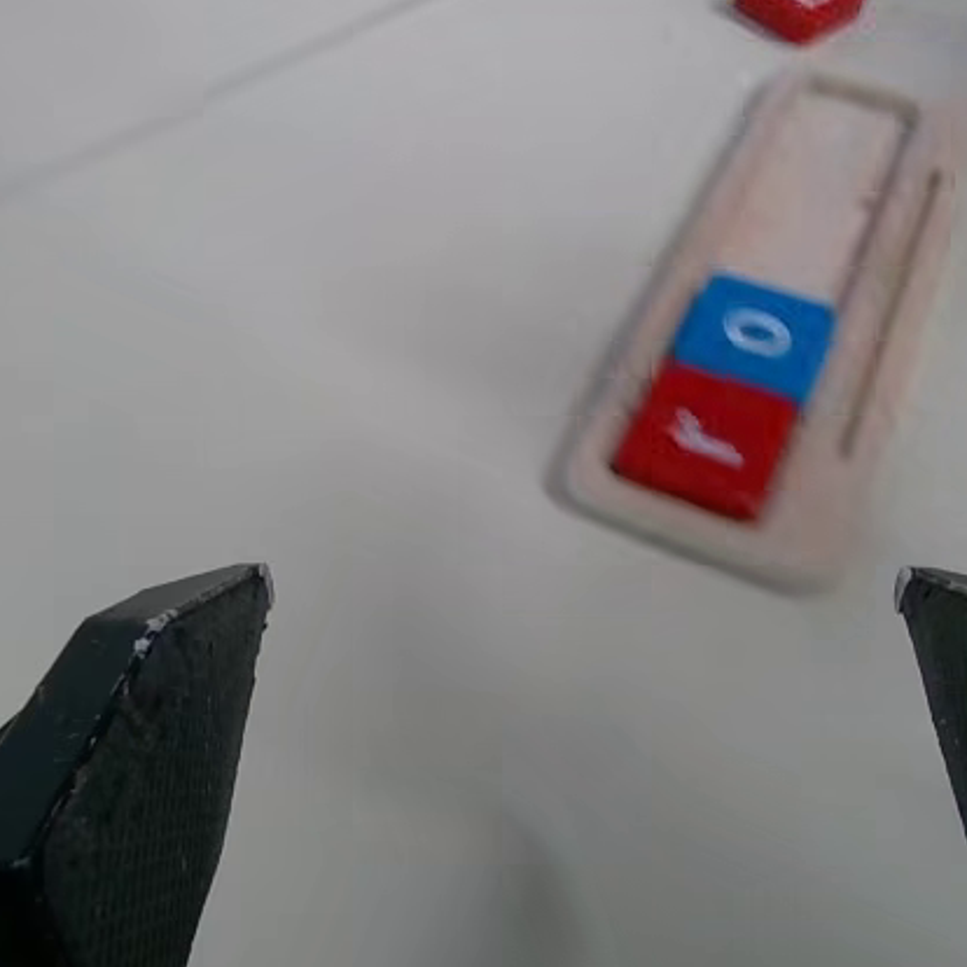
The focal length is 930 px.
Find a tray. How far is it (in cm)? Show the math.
Location: (856, 246)
Endpoints: (655, 272), (906, 368)
Span in pixels = √((906 − 655)² + (368 − 272)²) = 269 px
Actual span ≈ 6.0 cm
Distance from the camera = focal length × actual span / span in pixels = 930 × 6.0 / 269 = 20.7 cm
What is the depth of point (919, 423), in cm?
19.4
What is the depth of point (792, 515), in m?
0.18
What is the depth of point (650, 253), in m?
0.22
